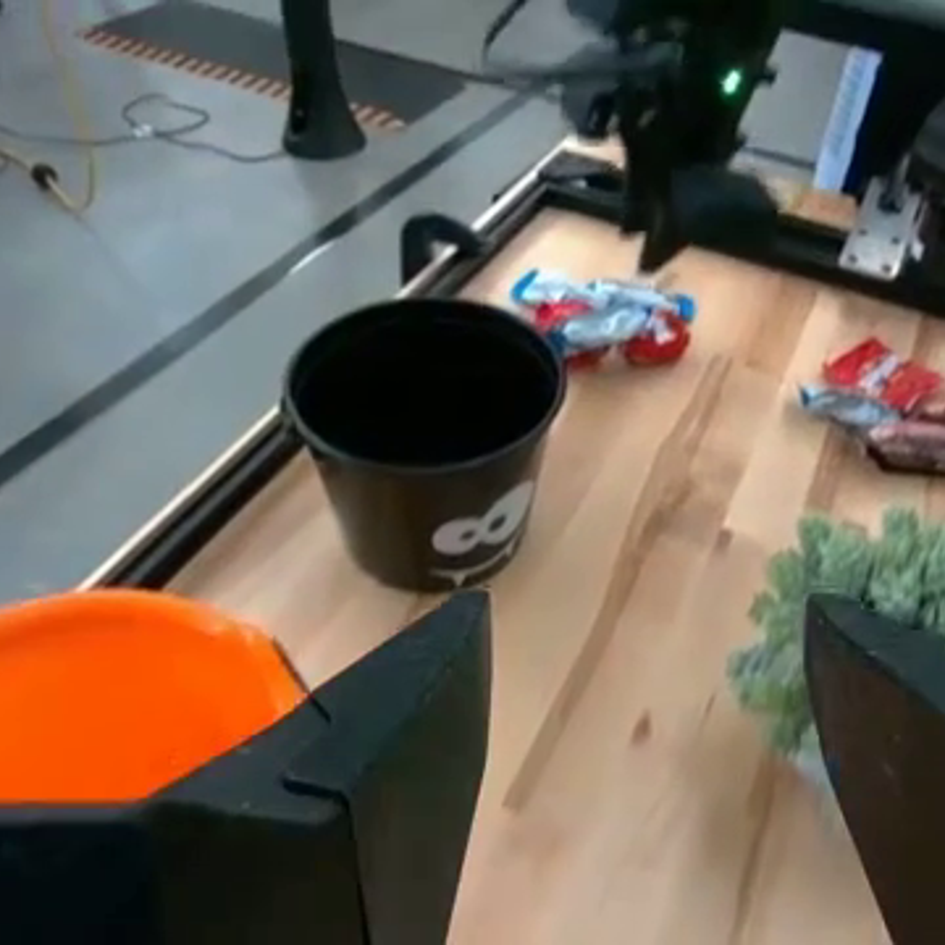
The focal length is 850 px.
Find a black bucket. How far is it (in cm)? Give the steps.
Position in the image: (423, 392)
Opposite edges: (423, 300), (423, 589)
Size in pixels = 589 - 300 = 289 px
True size ≈ 16.8 cm
Depth = focal length · true size / size in pixels = 850 · 16.8 / 289 = 49.4 cm
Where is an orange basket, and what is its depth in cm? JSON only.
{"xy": [74, 696], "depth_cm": 32.6}
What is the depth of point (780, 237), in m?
0.80
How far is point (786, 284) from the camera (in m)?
0.75
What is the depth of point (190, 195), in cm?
248.1
